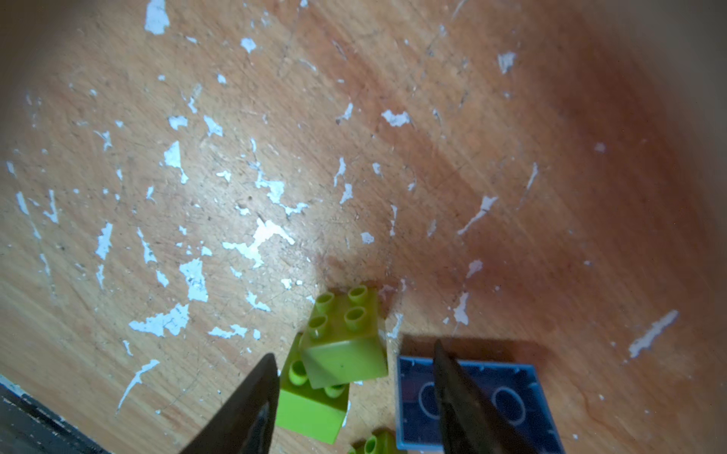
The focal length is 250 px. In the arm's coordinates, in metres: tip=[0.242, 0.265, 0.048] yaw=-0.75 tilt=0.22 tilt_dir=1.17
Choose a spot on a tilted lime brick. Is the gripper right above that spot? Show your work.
Tilted lime brick: pixel (342, 353)
Where the gripper would land: (358, 358)
Gap right in the picture ~ -0.006 m
Gap up in the picture ~ 0.002 m
Picture right, in the arm's axes = (cos(yaw), sin(yaw)) = (cos(-0.75), sin(-0.75)) = (0.732, -0.682)
Picture up, in the arm's axes = (-sin(yaw), cos(yaw)) = (0.682, 0.732)
Move = gap right * picture right + gap up * picture up = -0.006 * (0.732, -0.682) + 0.002 * (0.682, 0.732) = (-0.003, 0.006) m
Target = tip + move = (0.242, 0.265) + (-0.003, 0.006) = (0.239, 0.271) m
Distance to move = sqrt((-0.003)**2 + 0.006**2) = 0.007 m
Lined up (within 0.02 m)? 0.007 < 0.02, so yes
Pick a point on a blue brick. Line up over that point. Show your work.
Blue brick: pixel (412, 393)
Where the gripper would land: (358, 358)
Gap right in the picture ~ 0.025 m
Gap up in the picture ~ -0.026 m
Picture right, in the arm's axes = (cos(yaw), sin(yaw)) = (cos(-0.75), sin(-0.75)) = (0.732, -0.682)
Picture up, in the arm's axes = (-sin(yaw), cos(yaw)) = (0.682, 0.732)
Move = gap right * picture right + gap up * picture up = 0.025 * (0.732, -0.682) + (-0.026) * (0.682, 0.732) = (0.001, -0.036) m
Target = tip + move = (0.242, 0.265) + (0.001, -0.036) = (0.243, 0.229) m
Distance to move = sqrt(0.001**2 + (-0.036)**2) = 0.036 m
Lined up to begin with (within 0.02 m)? 0.036 >= 0.02, so no
